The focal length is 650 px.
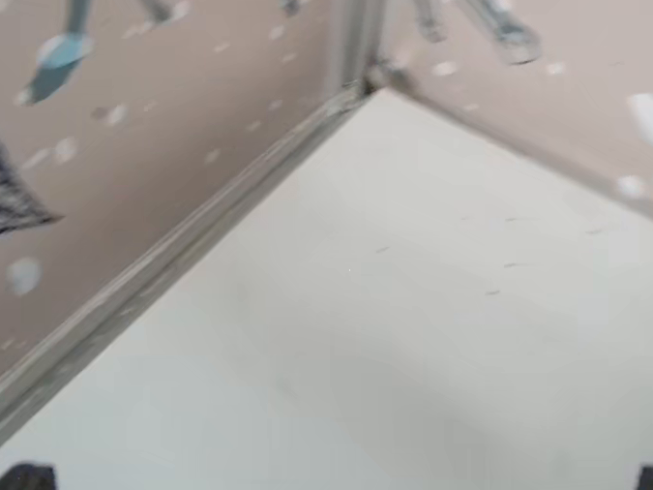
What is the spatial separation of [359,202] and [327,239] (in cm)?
4.2

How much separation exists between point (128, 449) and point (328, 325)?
129 millimetres

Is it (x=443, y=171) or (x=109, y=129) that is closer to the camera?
(x=109, y=129)

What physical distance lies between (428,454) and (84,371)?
0.650 ft

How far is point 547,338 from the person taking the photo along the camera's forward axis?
429 mm

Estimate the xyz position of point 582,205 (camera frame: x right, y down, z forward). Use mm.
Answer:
(202, -31, 507)

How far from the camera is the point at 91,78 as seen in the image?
1.227 ft

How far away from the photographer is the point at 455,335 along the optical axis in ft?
1.395

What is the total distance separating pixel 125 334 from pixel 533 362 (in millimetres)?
250

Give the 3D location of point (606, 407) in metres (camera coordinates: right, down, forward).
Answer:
(0.167, 0.087, 0.403)

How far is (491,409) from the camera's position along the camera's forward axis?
1.300 ft

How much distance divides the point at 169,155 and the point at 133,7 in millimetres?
117

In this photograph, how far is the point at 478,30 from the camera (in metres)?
0.540

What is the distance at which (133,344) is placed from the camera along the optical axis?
407mm

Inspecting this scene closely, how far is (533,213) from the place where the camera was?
0.499m

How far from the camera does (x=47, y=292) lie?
433 millimetres

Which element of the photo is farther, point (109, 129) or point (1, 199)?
point (109, 129)

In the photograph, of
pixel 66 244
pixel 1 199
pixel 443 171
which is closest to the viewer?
pixel 1 199

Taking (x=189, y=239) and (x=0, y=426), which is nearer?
(x=0, y=426)

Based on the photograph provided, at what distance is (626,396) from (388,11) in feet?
1.164

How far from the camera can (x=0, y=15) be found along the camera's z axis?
12.19 inches

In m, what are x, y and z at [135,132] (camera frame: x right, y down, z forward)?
(-0.125, -0.071, 0.426)

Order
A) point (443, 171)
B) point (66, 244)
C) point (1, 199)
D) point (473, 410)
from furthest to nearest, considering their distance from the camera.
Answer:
point (443, 171) > point (66, 244) > point (473, 410) > point (1, 199)
